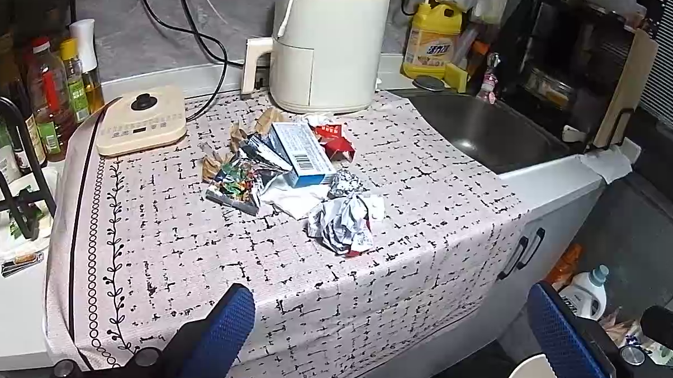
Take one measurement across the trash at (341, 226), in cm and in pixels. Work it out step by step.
Physical size ≈ 7.0 cm
Edges: (333, 250), (354, 194)
Apparent size = √((354 - 333)² + (250 - 194)²) = 60 px
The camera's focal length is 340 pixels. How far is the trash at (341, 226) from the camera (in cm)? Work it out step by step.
Distance = focal length · physical size / apparent size = 340 · 7.0 / 60 = 39.7 cm
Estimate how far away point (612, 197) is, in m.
0.890
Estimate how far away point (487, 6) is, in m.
0.846
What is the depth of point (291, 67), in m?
0.567
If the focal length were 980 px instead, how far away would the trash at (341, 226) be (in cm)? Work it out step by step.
Distance = focal length · physical size / apparent size = 980 · 7.0 / 60 = 114.3 cm
